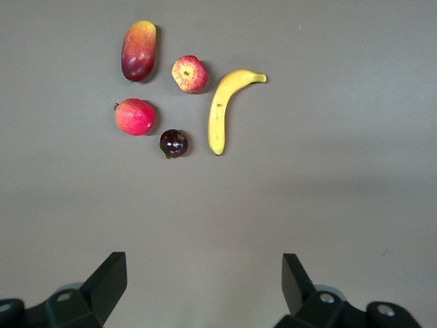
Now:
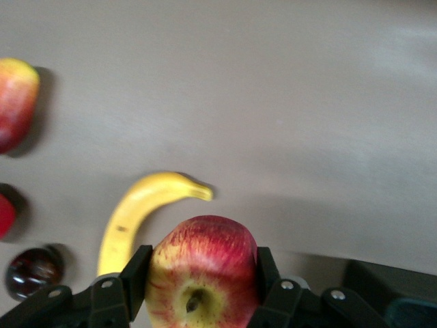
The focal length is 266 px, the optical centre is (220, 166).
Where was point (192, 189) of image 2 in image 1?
[254, 76]
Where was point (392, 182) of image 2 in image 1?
[378, 50]
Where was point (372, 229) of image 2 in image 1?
[369, 83]
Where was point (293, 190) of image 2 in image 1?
[315, 68]
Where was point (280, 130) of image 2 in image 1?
[301, 32]
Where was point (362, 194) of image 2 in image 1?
[359, 61]
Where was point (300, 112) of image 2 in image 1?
[312, 18]
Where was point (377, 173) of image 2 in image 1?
[367, 46]
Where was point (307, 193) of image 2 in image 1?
[324, 68]
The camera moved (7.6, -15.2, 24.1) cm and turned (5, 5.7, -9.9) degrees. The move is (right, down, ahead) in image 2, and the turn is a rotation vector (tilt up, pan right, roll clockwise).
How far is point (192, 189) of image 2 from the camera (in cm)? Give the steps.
Same point in image 1: (254, 76)
Lens distortion: small
With the camera's turn undone = (254, 76) rotated by (-5, -5.7, 9.9) degrees = (239, 106)
Disparity in y = 106 − 189 = -83 px
Pixels from centre = 106 − 166 = -60 px
Depth = (focal length × move down − pixels from centre × move ahead) / disparity = (266 × (-15.2) − (-60) × 24.1) / (-83) = (-4043.2 − (-1446)) / (-83) = -2597.2 / (-83) = 31.3 cm
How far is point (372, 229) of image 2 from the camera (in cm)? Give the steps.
Same point in image 1: (369, 83)
Lens distortion: small
With the camera's turn undone = (369, 83) rotated by (-5, -5.7, 9.9) degrees = (343, 134)
Disparity in y = 134 − 229 = -95 px
Pixels from centre = 134 − 166 = -32 px
Depth = (focal length × move down − pixels from centre × move ahead) / disparity = (266 × (-15.2) − (-32) × 24.1) / (-95) = (-4043.2 − (-771.2)) / (-95) = -3272 / (-95) = 34.4 cm
